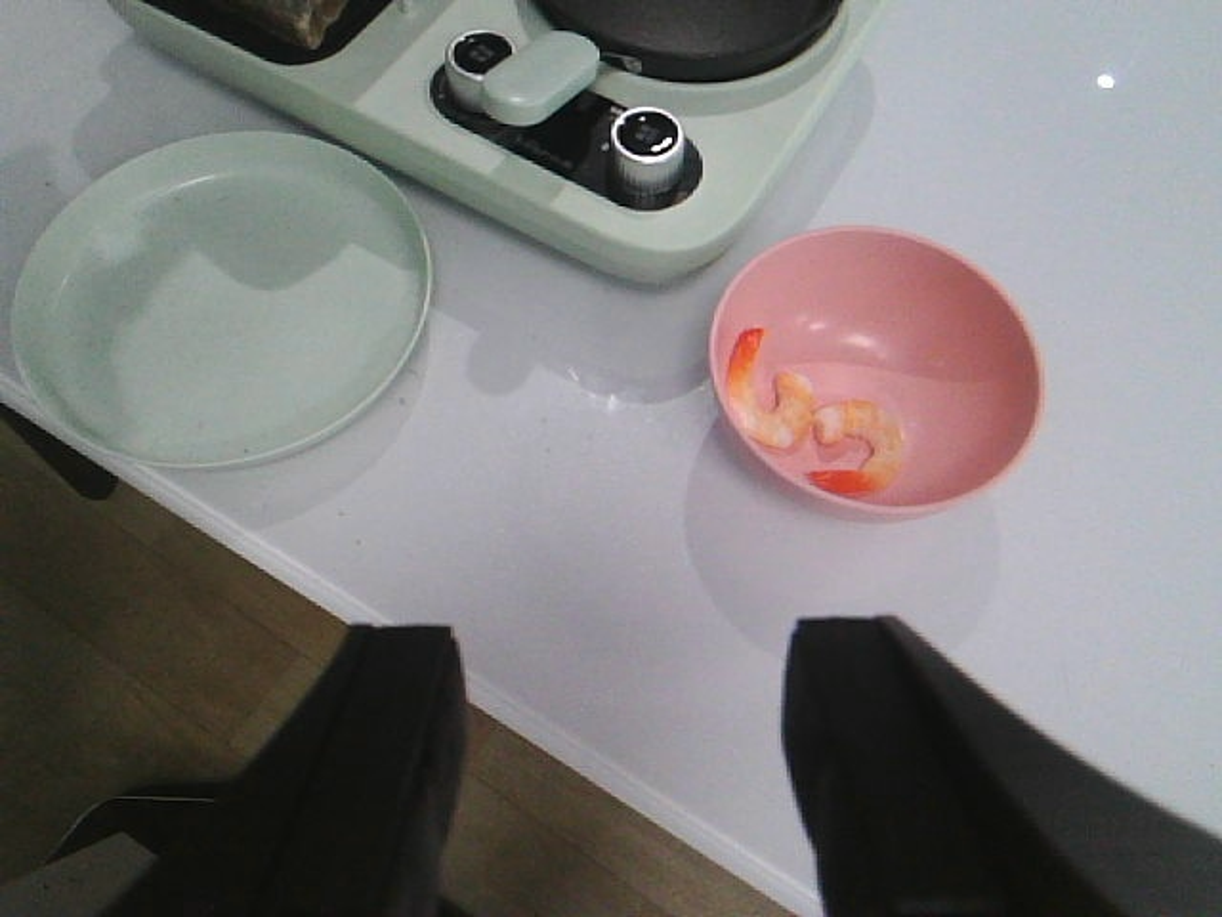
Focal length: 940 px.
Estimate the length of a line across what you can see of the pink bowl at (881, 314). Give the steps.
Physical span ≈ 13.1 cm
Opposite edges: (741, 273), (1010, 467)
Apparent span = sqrt((1010 - 741)^2 + (467 - 273)^2) = 332 px
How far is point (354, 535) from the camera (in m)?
0.403
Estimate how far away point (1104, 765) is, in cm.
37.2
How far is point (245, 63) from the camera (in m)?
0.447
